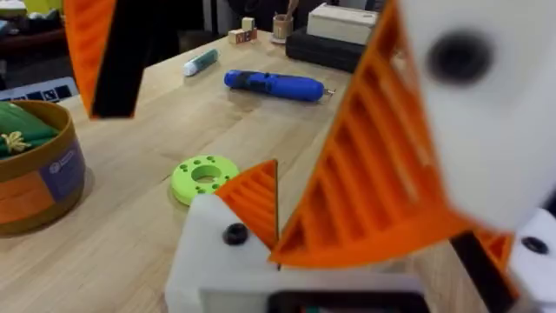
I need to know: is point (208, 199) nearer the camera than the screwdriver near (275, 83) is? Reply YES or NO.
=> YES
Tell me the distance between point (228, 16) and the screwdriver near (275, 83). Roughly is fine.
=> 2.00 metres
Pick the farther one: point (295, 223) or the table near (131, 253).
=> the table near (131, 253)
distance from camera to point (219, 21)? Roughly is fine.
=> 2.41 metres
